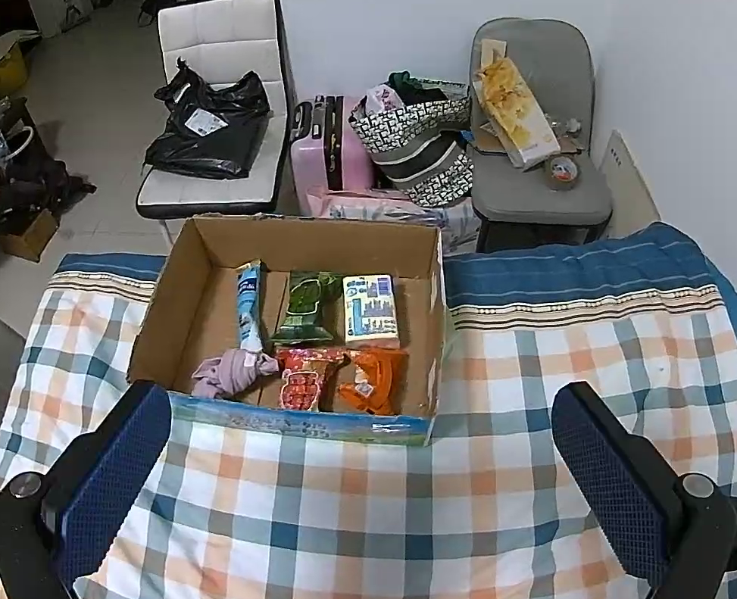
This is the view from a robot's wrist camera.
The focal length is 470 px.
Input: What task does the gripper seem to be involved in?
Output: It seems to be packing items into a box or taking them out.
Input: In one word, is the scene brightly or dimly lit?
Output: Brightly
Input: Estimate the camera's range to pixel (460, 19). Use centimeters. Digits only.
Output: 114.0
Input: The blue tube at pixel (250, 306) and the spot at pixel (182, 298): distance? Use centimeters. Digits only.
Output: 9.2
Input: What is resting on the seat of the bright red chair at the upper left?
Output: That chair is white, not red; a black plastic bag is on it.
